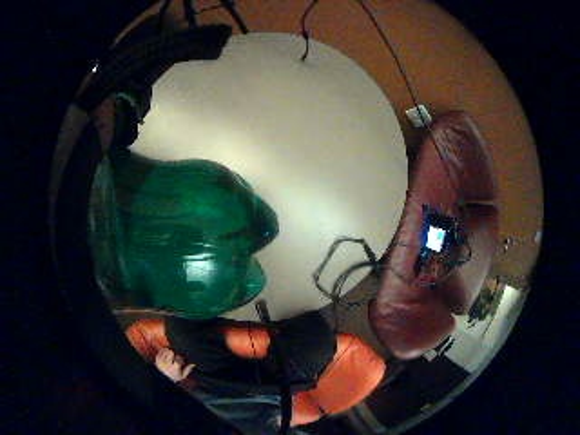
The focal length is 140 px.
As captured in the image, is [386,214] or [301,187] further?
[386,214]

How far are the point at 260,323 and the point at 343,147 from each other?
561 mm

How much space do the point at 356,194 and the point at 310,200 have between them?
4.88 inches

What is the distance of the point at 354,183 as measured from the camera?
12.93 inches

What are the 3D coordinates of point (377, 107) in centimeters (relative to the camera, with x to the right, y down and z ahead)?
(26.1, -31.9, 31.8)

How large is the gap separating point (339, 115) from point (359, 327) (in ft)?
2.43

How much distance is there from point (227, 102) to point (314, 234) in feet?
1.26

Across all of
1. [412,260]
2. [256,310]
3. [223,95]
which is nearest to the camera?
[223,95]

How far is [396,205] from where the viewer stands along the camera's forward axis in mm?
366

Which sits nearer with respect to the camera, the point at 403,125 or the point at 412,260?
the point at 412,260

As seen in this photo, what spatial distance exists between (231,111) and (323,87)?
247 mm

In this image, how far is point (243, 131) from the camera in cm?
26.8

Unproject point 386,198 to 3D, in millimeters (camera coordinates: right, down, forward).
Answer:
(273, -33, 355)

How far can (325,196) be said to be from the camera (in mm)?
318

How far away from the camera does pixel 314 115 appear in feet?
0.95

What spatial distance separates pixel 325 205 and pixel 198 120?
14.58 inches

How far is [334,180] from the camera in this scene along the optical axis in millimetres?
318

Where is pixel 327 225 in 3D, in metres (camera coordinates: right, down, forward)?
(0.080, 0.039, 0.328)

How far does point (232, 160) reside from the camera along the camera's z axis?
0.891 ft

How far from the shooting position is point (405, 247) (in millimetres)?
368

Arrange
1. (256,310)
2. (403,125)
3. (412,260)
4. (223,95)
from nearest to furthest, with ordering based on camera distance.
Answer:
(223,95) → (256,310) → (412,260) → (403,125)

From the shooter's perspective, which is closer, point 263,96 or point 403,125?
point 263,96

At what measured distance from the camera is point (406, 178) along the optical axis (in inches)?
14.43
